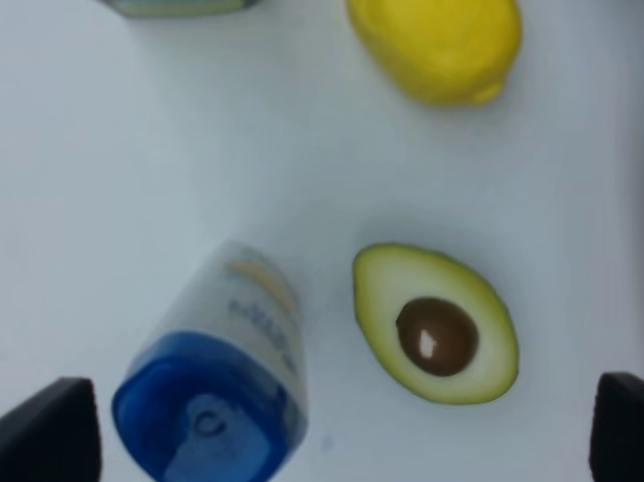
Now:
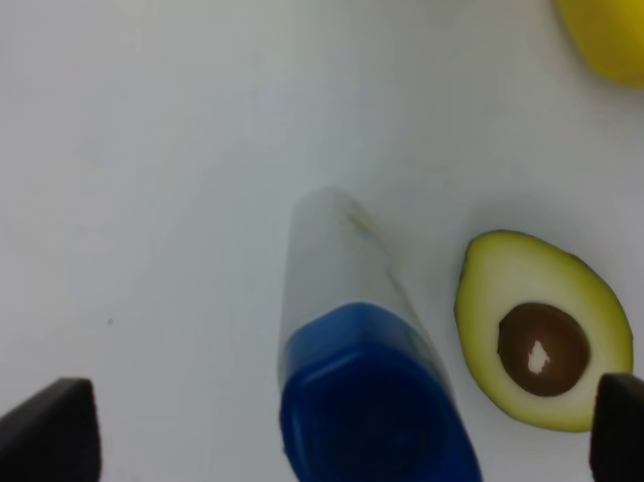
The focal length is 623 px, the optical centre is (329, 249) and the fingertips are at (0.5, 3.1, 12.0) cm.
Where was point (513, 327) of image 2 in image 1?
[406, 322]
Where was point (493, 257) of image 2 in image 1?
[374, 267]
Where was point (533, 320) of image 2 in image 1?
[420, 314]
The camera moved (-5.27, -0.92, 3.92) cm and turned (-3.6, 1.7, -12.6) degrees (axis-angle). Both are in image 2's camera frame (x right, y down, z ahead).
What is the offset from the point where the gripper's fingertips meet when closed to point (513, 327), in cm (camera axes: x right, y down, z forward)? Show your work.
Match in image 1: (406, 322)
Lens distortion: small
Without the rotation = (406, 322) rotated by (3.6, -1.7, 12.6) degrees = (374, 296)
Shift in x = 374 - 513 = -139 px
Pixels from centre = 374 - 329 = 45 px
Depth = (focal length · move right - pixels from centre · move ahead) / shift = (623 · (-5.27) - 45 · 3.92) / (-139) = (-3283.21 - 176.4) / (-139) = -3459.61 / (-139) = 24.9 cm
Right of the camera = (x - centre x) · depth / focal length = (513 - 329) · 24.9 / 623 = 7.4 cm
Down from the camera = (y - centre y) · depth / focal length = (327 - 249) · 24.9 / 623 = 3.1 cm
From the fingertips = (right, down, depth) - fingertips = (7.4, 3.1, 24.9) - (0.5, 3.1, 12.0) = (6.9, 0.0, 12.9) cm
Between the fingers? no
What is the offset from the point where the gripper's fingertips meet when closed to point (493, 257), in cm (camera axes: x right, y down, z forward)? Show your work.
Match in image 1: (374, 267)
Lens distortion: small
Without the rotation = (374, 267) rotated by (3.6, -1.7, 12.6) degrees = (355, 236)
Shift in x = 355 - 493 = -138 px
Pixels from centre = 355 - 329 = 26 px
Depth = (focal length · move right - pixels from centre · move ahead) / shift = (623 · (-5.27) - 26 · 3.92) / (-138) = (-3283.21 - 101.92) / (-138) = -3385.13 / (-138) = 24.5 cm
Right of the camera = (x - centre x) · depth / focal length = (493 - 329) · 24.5 / 623 = 6.4 cm
Down from the camera = (y - centre y) · depth / focal length = (257 - 249) · 24.5 / 623 = 0.3 cm
From the fingertips = (right, down, depth) - fingertips = (6.4, 0.3, 24.5) - (0.5, 3.1, 12.0) = (5.9, -2.8, 12.5) cm
Between the fingers? no
